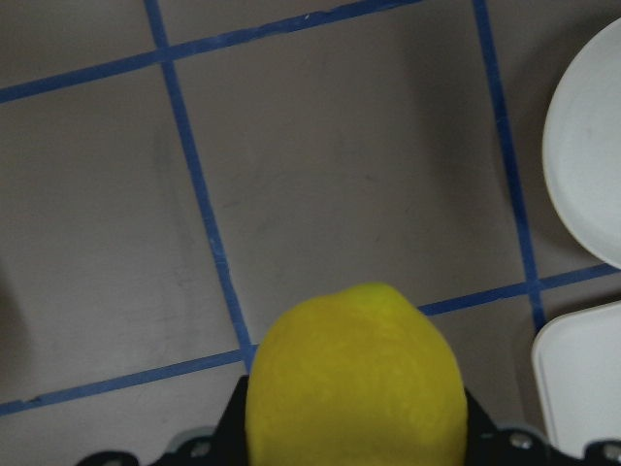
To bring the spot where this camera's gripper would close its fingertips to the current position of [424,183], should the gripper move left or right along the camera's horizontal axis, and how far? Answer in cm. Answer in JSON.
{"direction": "right", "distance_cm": 7.5}

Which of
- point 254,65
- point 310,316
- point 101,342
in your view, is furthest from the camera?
point 101,342

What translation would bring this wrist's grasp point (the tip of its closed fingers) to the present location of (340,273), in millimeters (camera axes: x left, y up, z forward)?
(-10, 26, 197)

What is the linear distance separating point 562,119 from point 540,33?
2.61 inches

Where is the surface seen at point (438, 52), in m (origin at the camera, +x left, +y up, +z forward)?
(-0.094, 0.134, 0.337)

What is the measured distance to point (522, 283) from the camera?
1.185ft

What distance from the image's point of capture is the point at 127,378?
367 millimetres

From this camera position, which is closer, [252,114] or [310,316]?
[310,316]

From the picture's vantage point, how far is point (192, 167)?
345 millimetres

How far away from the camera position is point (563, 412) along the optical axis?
37.4 centimetres

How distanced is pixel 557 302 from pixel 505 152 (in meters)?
0.13

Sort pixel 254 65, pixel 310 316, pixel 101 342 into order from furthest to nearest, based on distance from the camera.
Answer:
pixel 101 342
pixel 254 65
pixel 310 316

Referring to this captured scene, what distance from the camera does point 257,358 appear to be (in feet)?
0.46

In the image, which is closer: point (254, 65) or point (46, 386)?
point (254, 65)

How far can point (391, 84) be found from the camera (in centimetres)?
33.9

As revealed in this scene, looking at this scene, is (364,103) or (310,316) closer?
(310,316)

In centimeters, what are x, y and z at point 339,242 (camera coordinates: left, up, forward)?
(-2.1, -0.7, 35.4)

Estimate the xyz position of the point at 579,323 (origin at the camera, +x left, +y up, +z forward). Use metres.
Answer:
(-0.216, -0.073, 0.363)

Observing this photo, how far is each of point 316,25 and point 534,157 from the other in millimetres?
193

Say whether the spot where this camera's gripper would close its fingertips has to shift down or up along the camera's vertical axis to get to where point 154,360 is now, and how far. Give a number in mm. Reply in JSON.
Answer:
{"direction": "down", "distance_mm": 46}

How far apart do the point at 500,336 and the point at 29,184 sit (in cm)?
38.9

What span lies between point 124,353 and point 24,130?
189 millimetres

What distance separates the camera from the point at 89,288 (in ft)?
1.17

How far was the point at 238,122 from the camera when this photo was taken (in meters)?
0.34

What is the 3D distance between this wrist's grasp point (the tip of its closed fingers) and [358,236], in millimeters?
203

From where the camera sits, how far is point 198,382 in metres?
0.37

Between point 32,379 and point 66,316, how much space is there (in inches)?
2.43
